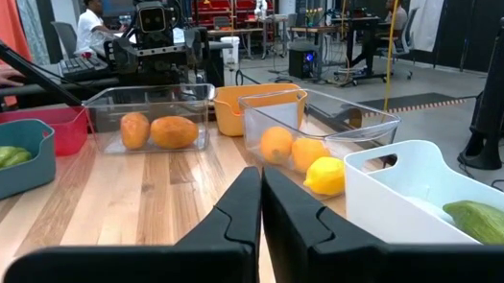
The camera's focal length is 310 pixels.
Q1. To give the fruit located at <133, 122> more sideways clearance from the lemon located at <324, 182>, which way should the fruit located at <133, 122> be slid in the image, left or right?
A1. left

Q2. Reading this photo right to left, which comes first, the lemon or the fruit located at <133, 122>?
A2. the lemon

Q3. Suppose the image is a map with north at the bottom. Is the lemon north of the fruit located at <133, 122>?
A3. yes

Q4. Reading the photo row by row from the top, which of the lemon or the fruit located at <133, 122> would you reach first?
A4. the fruit

